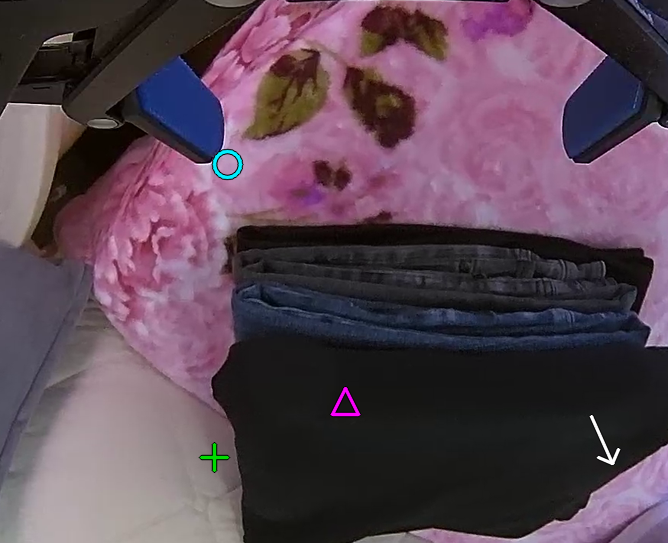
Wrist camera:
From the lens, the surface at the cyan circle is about 42.9 centimeters away.
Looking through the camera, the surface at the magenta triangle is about 36.1 centimeters away.
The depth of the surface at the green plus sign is 53.3 centimeters.
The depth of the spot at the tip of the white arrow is 38.7 centimeters.
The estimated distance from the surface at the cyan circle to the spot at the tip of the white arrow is 37.7 centimeters.
